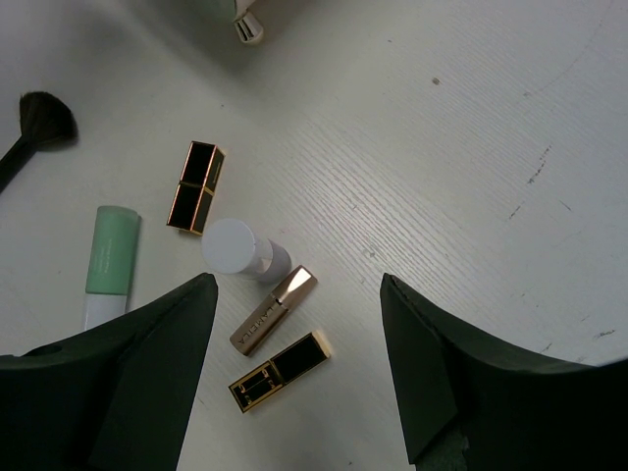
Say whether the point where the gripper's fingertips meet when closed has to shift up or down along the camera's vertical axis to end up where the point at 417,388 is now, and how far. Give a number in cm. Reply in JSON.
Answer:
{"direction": "down", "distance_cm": 2.2}

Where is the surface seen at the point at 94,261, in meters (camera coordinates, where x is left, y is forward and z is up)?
(0.174, 0.303, -0.016)

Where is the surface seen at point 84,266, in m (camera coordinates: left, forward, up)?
(0.202, 0.335, -0.022)

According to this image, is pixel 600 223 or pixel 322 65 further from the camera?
pixel 322 65

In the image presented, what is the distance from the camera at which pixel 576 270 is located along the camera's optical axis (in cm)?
28.5

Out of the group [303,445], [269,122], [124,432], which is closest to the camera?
[124,432]

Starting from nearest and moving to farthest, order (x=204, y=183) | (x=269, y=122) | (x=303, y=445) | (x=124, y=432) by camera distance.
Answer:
(x=124, y=432) → (x=303, y=445) → (x=204, y=183) → (x=269, y=122)

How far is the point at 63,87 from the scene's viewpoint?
0.37m

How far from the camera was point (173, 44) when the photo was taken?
1.190ft

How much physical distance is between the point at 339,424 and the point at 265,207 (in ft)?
0.59

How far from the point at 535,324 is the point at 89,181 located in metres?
0.39

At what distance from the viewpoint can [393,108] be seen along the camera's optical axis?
32.4 centimetres

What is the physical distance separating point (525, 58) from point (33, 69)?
0.46 m

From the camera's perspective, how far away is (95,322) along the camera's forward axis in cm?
29.6

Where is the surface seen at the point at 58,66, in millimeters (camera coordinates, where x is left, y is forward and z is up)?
(253, 376, 173)

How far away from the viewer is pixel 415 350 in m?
0.10

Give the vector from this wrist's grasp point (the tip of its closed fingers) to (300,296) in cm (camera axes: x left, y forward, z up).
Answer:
(0.4, 14.6, -2.6)

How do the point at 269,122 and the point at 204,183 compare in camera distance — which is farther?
the point at 269,122

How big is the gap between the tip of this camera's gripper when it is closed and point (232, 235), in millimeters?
67

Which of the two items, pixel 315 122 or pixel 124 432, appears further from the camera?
pixel 315 122

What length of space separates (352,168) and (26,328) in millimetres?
315

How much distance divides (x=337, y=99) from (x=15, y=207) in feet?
1.03

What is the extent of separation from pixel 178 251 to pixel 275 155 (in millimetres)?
117

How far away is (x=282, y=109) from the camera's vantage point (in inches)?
13.26

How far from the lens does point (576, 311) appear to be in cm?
28.0

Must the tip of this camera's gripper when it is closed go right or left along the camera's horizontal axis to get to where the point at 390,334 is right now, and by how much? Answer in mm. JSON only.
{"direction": "right", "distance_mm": 34}

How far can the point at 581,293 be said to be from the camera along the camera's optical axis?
282 mm
